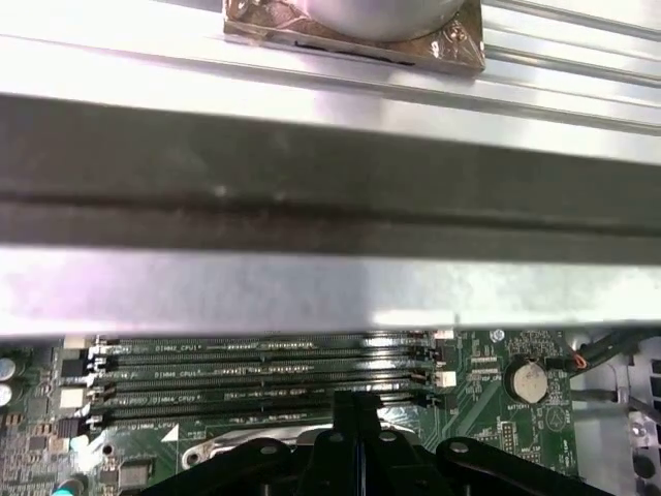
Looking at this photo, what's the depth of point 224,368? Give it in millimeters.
172mm
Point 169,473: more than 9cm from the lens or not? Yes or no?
yes
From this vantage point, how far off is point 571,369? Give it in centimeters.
20.0cm
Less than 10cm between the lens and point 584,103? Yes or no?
no
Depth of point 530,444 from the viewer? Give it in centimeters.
20.5cm
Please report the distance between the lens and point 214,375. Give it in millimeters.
171mm
